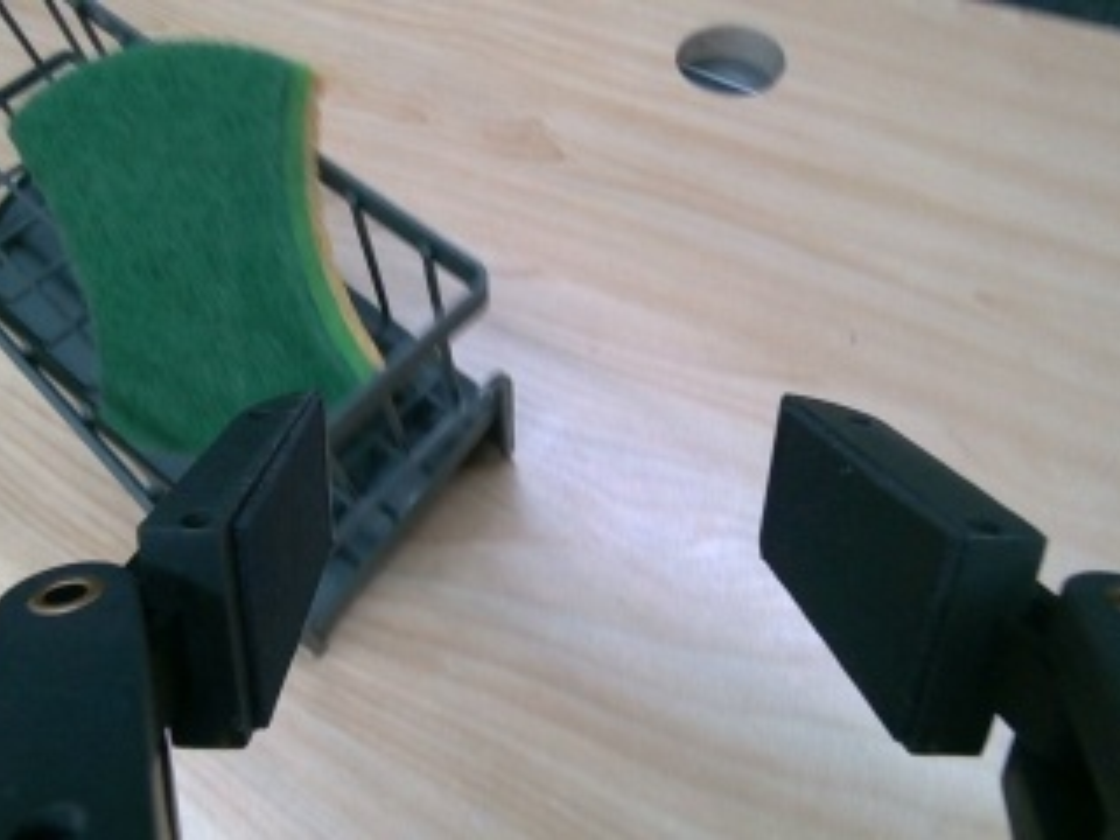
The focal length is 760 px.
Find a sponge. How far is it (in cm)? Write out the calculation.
Position in the image: (162, 138)
Endpoints: (78, 277), (316, 203)
Apparent size = sqrt((316 - 78)^2 + (277 - 203)^2) = 249 px
Physical size ≈ 6.5 cm
Depth = focal length * physical size / apparent size = 760 * 6.5 / 249 = 19.8 cm
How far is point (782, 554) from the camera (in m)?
0.097
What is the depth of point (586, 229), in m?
0.313
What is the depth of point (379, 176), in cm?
33.5
